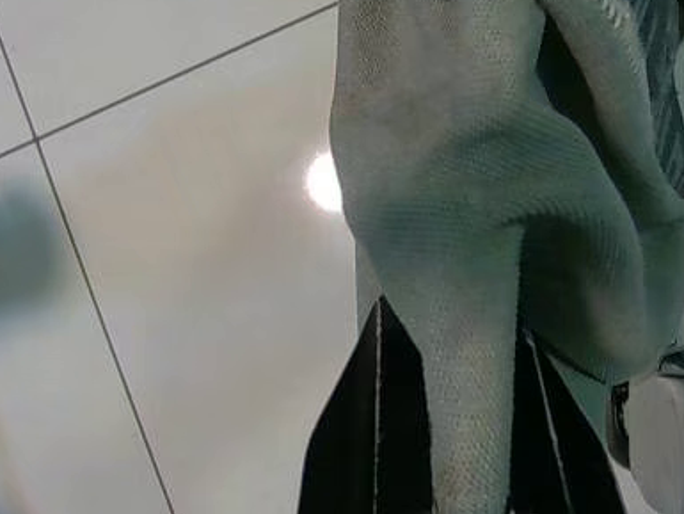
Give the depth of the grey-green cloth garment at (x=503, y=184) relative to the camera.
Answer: 76mm.
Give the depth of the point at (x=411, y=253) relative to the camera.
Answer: 78mm.
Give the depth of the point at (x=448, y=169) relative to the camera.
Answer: 75mm.
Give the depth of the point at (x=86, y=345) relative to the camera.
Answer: 887mm.
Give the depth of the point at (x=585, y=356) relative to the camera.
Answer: 109mm.
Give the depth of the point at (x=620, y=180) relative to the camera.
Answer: 102mm.
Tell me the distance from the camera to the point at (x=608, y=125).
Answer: 92mm.
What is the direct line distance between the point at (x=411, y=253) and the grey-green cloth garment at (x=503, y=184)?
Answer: 12mm.
